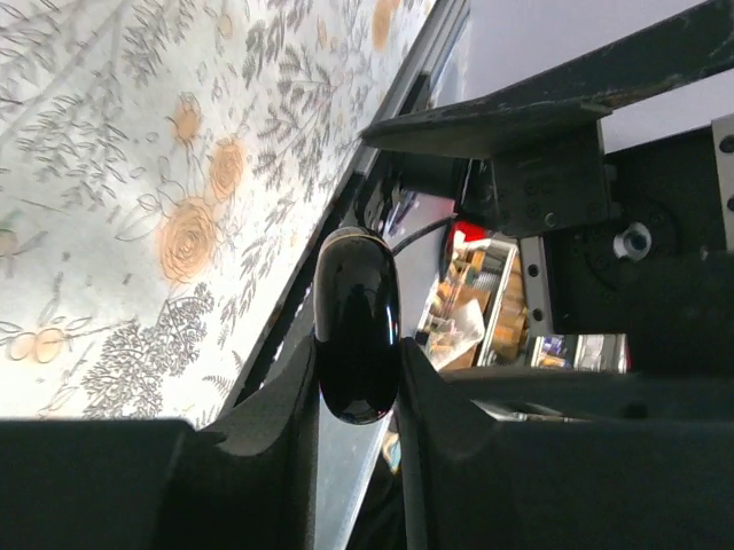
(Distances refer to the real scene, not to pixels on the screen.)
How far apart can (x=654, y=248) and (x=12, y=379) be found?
9.26 inches

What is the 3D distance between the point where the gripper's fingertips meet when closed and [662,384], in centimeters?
9.8

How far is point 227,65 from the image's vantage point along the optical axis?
0.227m

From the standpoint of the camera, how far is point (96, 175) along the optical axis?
0.573 ft

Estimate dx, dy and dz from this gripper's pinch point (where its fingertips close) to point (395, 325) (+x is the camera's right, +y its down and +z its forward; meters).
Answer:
(0.008, -0.007, -0.020)

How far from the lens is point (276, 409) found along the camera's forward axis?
0.290 feet

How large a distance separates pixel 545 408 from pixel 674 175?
0.333 feet

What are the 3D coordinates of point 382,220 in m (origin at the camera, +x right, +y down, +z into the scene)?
(0.015, -0.053, 0.487)

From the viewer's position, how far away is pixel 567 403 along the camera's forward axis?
162 millimetres

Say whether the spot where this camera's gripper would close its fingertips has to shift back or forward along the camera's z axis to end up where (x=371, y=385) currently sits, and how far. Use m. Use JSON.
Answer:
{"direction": "back", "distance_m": 0.022}

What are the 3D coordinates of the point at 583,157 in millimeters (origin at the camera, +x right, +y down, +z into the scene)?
(85, -46, 194)

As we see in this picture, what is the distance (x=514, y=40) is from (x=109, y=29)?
0.653 m

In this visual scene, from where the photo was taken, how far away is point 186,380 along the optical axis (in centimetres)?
25.8

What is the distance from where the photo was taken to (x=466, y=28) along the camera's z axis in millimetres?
678

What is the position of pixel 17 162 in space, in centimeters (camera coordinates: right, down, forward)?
(-10.4, -3.4, 14.7)

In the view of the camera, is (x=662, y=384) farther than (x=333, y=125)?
No

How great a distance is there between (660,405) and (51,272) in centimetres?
20.6

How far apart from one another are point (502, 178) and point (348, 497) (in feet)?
2.007

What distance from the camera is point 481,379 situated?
0.542ft

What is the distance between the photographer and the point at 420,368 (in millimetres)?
115

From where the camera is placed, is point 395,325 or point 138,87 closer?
point 395,325

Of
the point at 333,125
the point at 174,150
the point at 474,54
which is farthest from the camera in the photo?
the point at 474,54

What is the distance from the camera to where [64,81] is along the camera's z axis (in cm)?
15.5

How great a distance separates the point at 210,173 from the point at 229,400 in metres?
0.147

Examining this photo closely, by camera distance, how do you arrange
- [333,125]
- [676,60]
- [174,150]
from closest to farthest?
[676,60], [174,150], [333,125]

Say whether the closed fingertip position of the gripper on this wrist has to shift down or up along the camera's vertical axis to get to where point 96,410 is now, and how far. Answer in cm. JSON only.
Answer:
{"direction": "down", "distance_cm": 3.6}

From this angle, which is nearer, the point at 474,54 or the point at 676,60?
the point at 676,60
